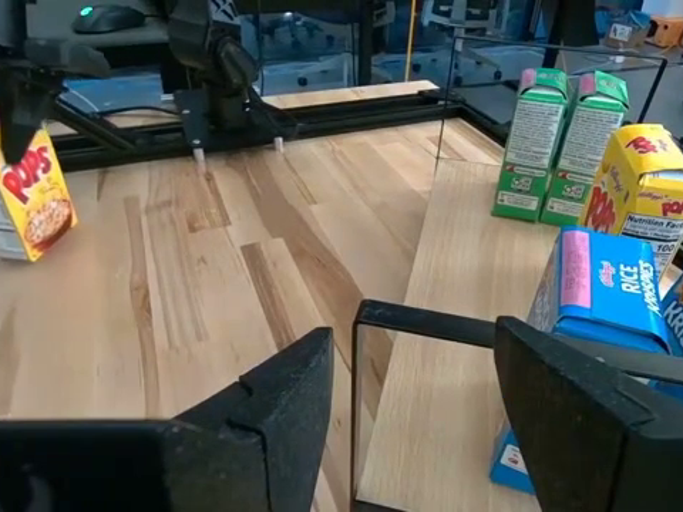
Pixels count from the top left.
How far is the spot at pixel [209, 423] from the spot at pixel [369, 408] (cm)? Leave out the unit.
28.5
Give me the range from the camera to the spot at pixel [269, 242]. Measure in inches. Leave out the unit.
19.1
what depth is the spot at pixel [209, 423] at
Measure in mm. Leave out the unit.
61
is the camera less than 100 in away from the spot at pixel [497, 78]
nope
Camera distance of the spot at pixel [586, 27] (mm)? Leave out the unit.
4409
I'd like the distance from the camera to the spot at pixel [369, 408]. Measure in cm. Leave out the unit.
32.9
